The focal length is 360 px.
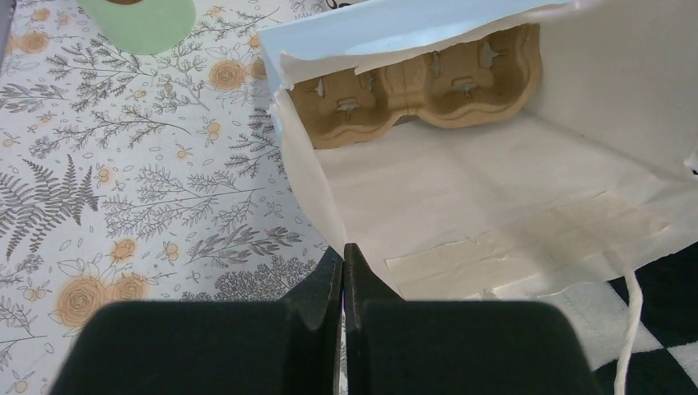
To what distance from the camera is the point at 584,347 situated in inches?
10.68

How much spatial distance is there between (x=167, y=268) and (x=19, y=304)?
13.1 cm

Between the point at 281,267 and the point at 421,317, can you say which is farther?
the point at 281,267

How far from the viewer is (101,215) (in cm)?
34.2

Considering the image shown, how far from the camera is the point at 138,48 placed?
386 mm

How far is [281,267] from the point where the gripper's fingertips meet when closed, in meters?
0.201

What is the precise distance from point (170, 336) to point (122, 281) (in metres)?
0.358

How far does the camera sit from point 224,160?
1.192ft

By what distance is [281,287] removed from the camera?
32.9cm

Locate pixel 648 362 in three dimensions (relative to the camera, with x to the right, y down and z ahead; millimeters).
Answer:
(203, 110, 240)

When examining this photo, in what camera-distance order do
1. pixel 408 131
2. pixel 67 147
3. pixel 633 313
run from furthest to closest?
1. pixel 67 147
2. pixel 408 131
3. pixel 633 313

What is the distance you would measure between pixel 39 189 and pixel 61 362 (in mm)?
168

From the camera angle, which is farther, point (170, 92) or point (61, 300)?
point (170, 92)

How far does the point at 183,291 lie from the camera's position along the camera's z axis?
325mm

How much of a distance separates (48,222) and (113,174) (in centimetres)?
7.3

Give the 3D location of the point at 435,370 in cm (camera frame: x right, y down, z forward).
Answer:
(0.7, 1.5, 3.0)

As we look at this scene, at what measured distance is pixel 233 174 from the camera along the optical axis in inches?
14.15

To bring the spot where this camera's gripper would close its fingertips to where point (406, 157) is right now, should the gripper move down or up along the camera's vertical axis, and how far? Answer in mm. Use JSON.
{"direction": "up", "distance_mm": 55}

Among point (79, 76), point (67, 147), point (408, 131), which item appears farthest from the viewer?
point (79, 76)

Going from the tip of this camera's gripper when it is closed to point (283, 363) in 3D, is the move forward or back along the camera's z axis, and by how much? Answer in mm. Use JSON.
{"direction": "back", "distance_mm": 116}

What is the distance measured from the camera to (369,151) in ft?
1.011

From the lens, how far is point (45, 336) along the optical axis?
310 millimetres

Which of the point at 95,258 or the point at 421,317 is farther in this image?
the point at 95,258

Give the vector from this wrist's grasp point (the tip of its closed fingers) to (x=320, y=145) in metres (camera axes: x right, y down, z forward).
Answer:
(-0.024, -0.068, 0.159)

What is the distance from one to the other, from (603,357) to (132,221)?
421 millimetres

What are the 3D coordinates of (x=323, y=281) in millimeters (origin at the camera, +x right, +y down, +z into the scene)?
(-8, 22, 100)

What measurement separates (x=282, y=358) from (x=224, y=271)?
323mm
